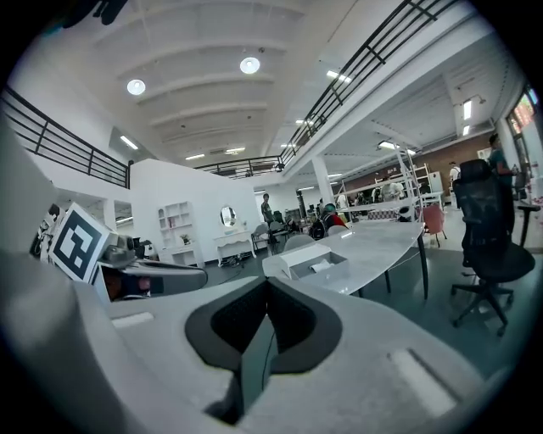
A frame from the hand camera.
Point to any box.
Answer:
x=319, y=263
